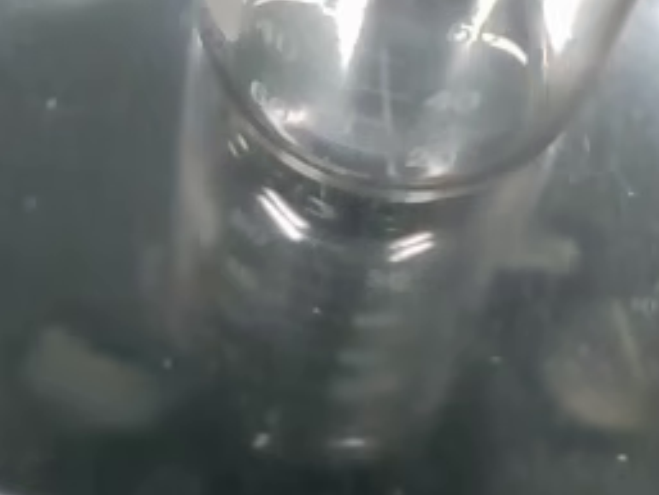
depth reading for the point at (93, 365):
17.9 centimeters
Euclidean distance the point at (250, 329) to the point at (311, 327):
0.7 centimeters
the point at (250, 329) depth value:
18.3 centimeters
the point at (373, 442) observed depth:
17.9 centimeters
